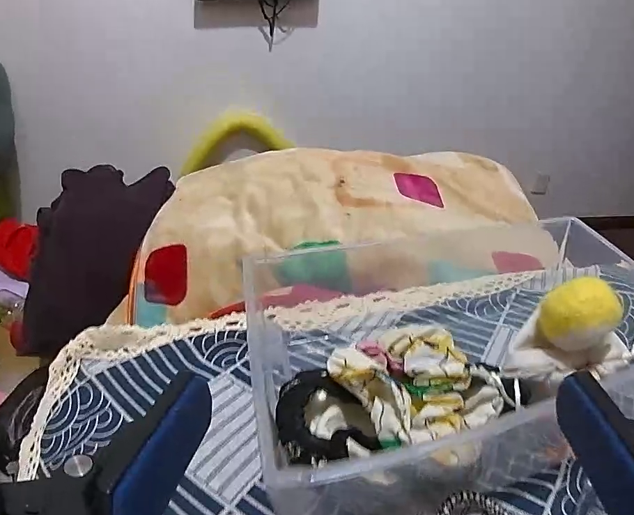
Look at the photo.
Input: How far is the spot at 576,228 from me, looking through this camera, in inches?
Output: Around 11.6 in.
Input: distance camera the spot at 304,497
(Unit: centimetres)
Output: Close to 14.4 cm.
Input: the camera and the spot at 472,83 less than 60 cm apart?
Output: nope
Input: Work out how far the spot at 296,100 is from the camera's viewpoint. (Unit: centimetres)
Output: Its depth is about 144.3 cm.
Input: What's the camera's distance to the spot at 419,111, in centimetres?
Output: 151.7 cm, roughly.
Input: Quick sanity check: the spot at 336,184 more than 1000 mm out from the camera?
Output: nope
